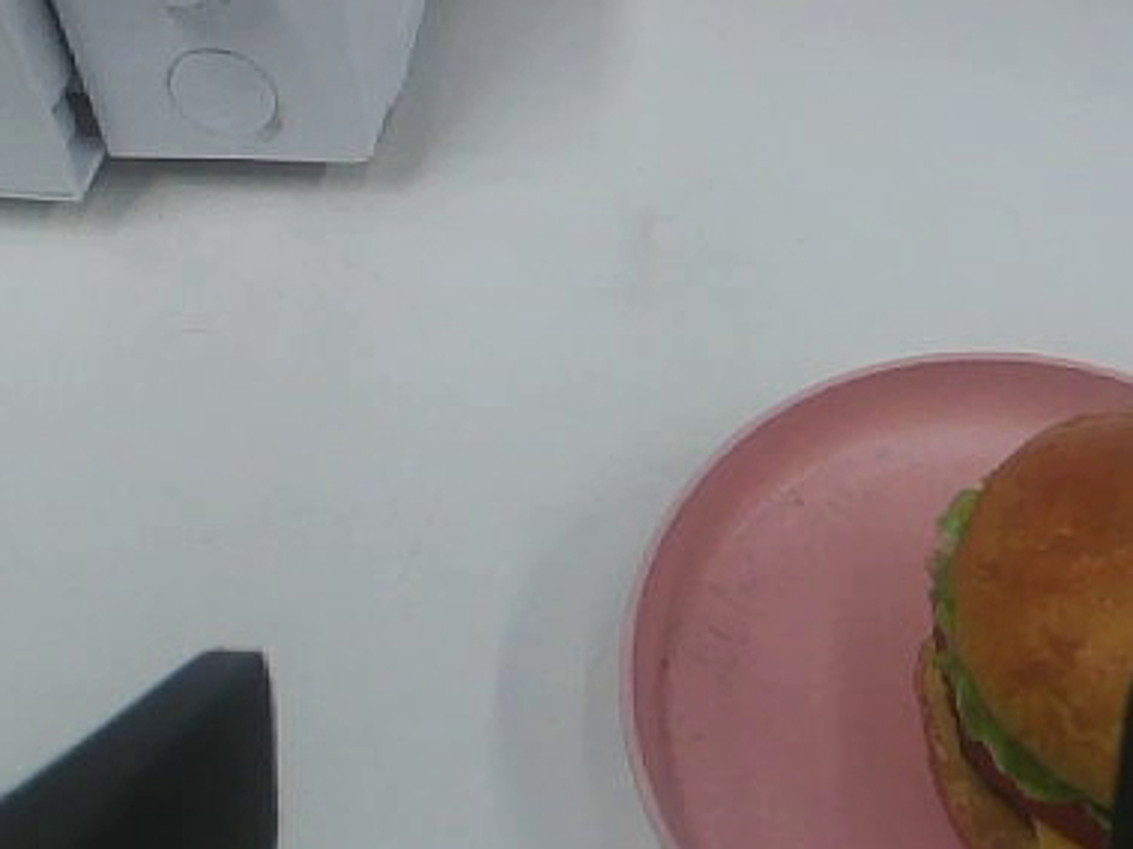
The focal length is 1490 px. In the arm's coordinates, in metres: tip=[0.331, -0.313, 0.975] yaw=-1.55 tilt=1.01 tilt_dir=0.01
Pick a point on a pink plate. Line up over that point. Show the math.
Pink plate: pixel (805, 832)
Where the gripper would land: below the picture
Gap right in the picture ≈ 0.033 m
Gap up in the picture ≈ 0.083 m
Picture right, in the arm's axes = (cos(yaw), sin(yaw)) = (cos(-1.55), sin(-1.55)) = (0.021, -1.000)
Picture up, in the arm's axes = (-sin(yaw), cos(yaw)) = (1.000, 0.021)
Move = gap right × picture right + gap up × picture up = 0.033 × (0.021, -1.000) + 0.083 × (1.000, 0.021) = (0.084, -0.031) m
New position = tip + move = (0.331, -0.313) + (0.084, -0.031) = (0.415, -0.344) m
Distance to move = √(0.084² + (-0.031)²) = 0.090 m
Lined up before the move (within 0.02 m)? 0.090 ≥ 0.02, so no
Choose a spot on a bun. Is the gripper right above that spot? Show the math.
Bun: pixel (996, 835)
Where the gripper would land: below the picture
Gap right in the picture ≈ 0.074 m
Gap up in the picture ≈ 0.073 m
Picture right, in the arm's axes = (cos(yaw), sin(yaw)) = (cos(-1.55), sin(-1.55)) = (0.021, -1.000)
Picture up, in the arm's axes = (-sin(yaw), cos(yaw)) = (1.000, 0.021)
Move = gap right × picture right + gap up × picture up = 0.074 × (0.021, -1.000) + 0.073 × (1.000, 0.021) = (0.075, -0.072) m
New position = tip + move = (0.331, -0.313) + (0.075, -0.072) = (0.406, -0.385) m
Distance to move = √(0.075² + (-0.072)²) = 0.104 m
Lined up (within 0.02 m)? 0.104 ≥ 0.02, so no
